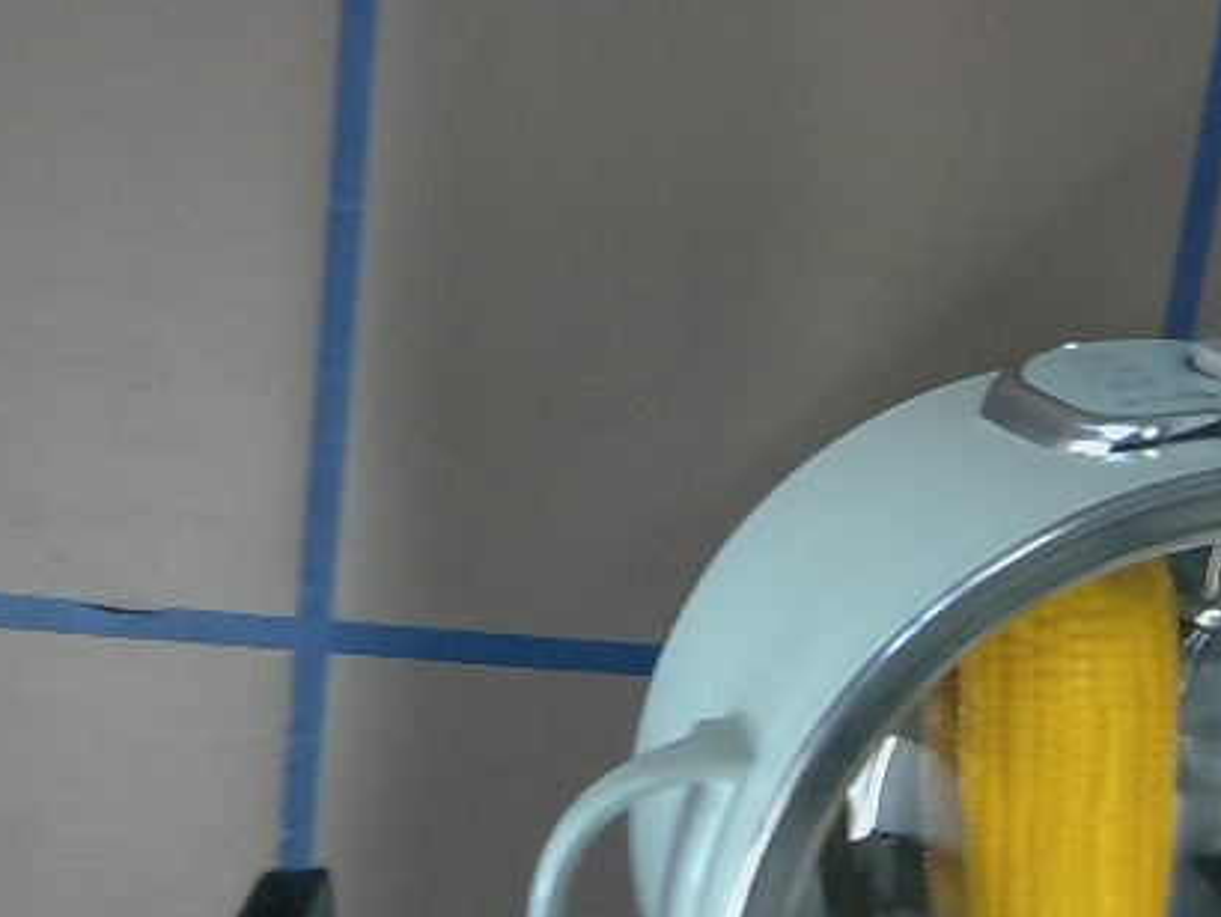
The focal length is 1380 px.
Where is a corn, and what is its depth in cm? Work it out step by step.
Pixel: (1076, 814)
Edges: (963, 835), (1174, 835)
Apparent size = 1174 - 963 = 211 px
Physical size: about 5.0 cm
Distance from the camera = focal length * physical size / apparent size = 1380 * 5.0 / 211 = 32.7 cm
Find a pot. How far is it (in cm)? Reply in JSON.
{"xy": [868, 546], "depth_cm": 27.6}
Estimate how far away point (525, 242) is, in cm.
37.5
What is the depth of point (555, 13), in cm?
36.5
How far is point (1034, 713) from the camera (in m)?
0.312
